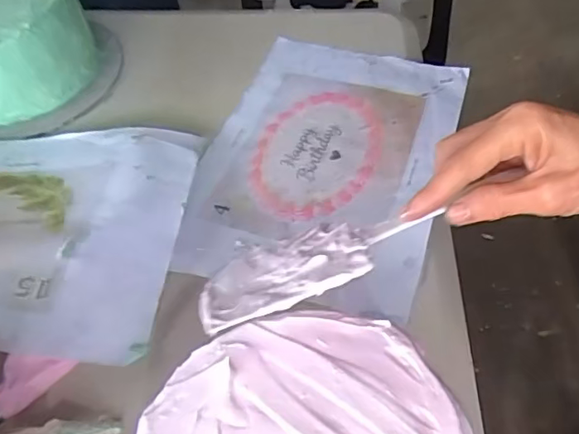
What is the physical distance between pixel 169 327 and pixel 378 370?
0.178m

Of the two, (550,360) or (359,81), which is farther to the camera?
(550,360)

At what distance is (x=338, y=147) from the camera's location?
1.596 ft

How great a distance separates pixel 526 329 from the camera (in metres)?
1.093

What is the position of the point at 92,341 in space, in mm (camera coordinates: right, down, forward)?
(-123, 79, 378)

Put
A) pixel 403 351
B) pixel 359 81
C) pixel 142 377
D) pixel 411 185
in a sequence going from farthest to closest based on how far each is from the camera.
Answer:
1. pixel 359 81
2. pixel 411 185
3. pixel 142 377
4. pixel 403 351

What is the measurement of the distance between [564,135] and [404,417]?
158 mm

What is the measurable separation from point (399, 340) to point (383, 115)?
0.270 m

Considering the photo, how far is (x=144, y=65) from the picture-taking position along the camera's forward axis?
0.658 meters

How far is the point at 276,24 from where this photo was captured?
63.3 centimetres

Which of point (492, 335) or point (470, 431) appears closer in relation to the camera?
point (470, 431)

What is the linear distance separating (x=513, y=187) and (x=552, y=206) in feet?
0.072

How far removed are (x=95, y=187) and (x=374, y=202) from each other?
8.49 inches

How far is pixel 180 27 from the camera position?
636 mm

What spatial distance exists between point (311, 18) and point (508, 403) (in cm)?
82.0

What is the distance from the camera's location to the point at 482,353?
108.3cm

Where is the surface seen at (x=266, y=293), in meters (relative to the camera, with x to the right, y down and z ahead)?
(-0.010, 0.036, 0.271)

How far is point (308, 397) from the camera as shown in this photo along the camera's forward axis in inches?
10.70

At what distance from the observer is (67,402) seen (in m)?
0.381

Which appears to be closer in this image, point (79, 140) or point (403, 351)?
point (403, 351)

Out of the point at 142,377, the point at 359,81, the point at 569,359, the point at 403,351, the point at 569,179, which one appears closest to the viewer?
the point at 569,179

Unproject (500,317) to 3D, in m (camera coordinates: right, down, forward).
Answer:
(0.440, 0.209, 1.108)

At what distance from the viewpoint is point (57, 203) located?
0.439m
